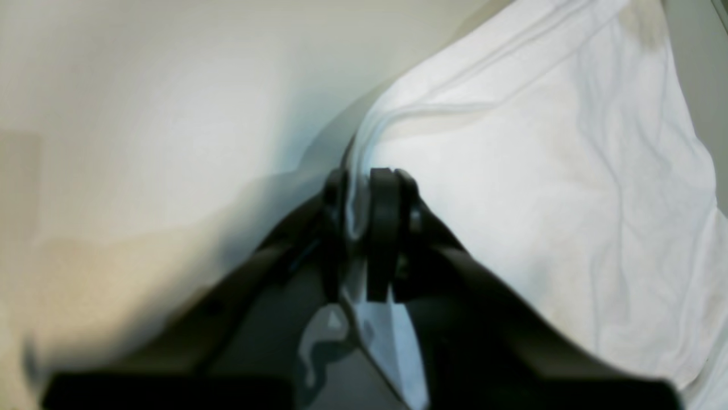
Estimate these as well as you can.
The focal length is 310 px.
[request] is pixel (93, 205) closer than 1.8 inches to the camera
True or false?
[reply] false
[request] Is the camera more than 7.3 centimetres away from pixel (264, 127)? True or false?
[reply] true
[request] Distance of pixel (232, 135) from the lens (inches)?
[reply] 4.2 inches
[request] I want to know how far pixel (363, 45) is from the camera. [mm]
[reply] 126 millimetres
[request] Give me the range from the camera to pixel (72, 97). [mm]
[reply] 89 millimetres
